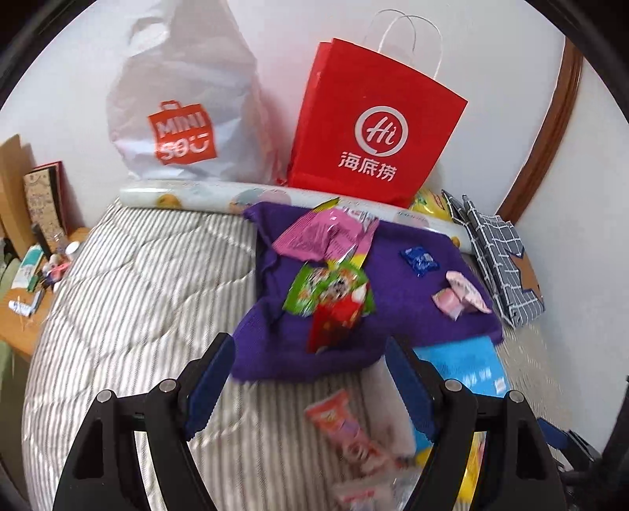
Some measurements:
* **closer one (the spot at pixel x=291, y=138, the spot at pixel x=423, y=423):** spot at pixel x=423, y=423
* **the spot at pixel x=492, y=231 distance to camera (millimeters):** 457
* **farther target (the spot at pixel x=271, y=190, the spot at pixel x=335, y=321):** spot at pixel x=271, y=190
* **range to the spot at pixel x=256, y=467 (millimeters):** 137
* **range to the spot at pixel x=438, y=211 (millimeters):** 448
* **estimated 3D distance, the spot at pixel x=291, y=138 to the spot at pixel x=492, y=231 (millimeters):** 504
